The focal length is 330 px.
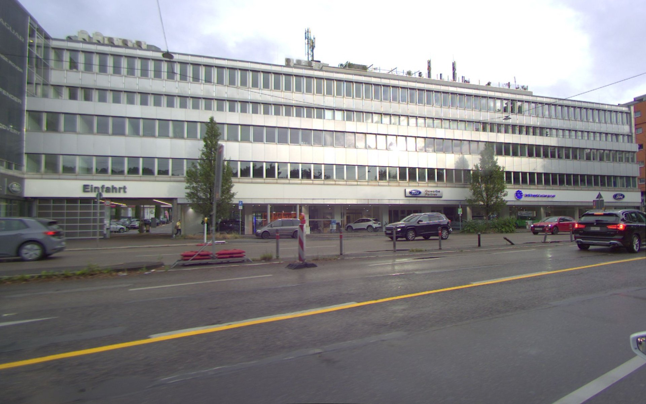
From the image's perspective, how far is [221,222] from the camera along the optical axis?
32.3 meters

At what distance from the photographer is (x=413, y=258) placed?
10443 mm

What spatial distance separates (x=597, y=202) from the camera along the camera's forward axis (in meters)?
41.5

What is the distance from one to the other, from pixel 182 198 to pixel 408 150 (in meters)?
24.6

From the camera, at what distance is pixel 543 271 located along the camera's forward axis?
7994mm

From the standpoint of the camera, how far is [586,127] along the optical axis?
51.3 m

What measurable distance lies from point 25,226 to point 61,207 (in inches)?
841

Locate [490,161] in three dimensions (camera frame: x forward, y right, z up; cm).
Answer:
(3731, 1857, 465)

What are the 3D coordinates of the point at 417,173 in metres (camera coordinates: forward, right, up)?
(43.92, 12.14, 3.98)

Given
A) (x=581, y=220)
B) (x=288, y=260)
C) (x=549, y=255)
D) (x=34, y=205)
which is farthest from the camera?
(x=34, y=205)

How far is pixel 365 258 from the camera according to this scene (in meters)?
10.6

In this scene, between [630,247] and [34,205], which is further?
[34,205]

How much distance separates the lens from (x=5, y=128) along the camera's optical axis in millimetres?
25944

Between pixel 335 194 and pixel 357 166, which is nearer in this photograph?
pixel 335 194

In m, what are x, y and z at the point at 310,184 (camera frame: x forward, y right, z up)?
(34.65, -1.53, 2.01)

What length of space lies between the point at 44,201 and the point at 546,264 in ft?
119

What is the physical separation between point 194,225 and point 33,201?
13.1 m

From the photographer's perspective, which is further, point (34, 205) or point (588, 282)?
point (34, 205)

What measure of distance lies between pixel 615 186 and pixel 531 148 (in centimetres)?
1560

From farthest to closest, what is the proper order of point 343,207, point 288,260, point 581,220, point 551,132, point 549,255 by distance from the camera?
1. point 551,132
2. point 343,207
3. point 581,220
4. point 549,255
5. point 288,260

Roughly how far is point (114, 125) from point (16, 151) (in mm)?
8029

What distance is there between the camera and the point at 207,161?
28.2m

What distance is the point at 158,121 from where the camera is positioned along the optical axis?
33.0m
